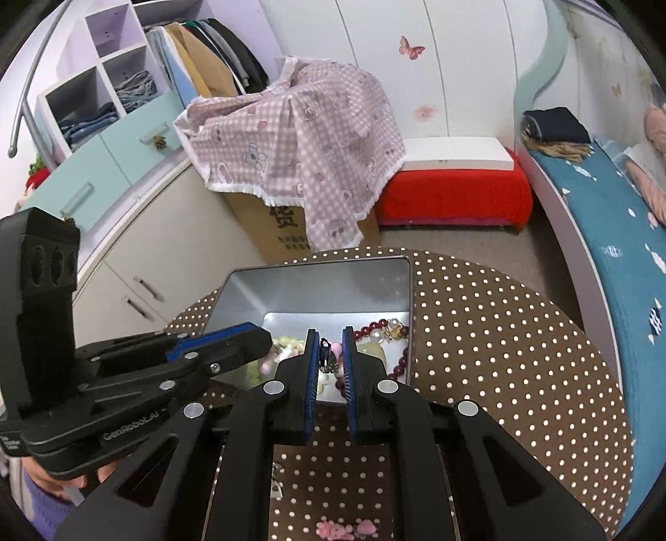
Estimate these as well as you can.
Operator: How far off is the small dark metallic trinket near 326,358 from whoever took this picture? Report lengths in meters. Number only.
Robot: 0.116
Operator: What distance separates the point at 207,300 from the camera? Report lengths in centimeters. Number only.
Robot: 29.8
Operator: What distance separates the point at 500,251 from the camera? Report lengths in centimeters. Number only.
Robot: 102.0
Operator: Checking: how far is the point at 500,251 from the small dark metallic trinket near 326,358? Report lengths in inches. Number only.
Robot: 48.3
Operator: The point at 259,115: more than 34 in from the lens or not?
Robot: No.
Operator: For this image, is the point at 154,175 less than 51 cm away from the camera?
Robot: No.
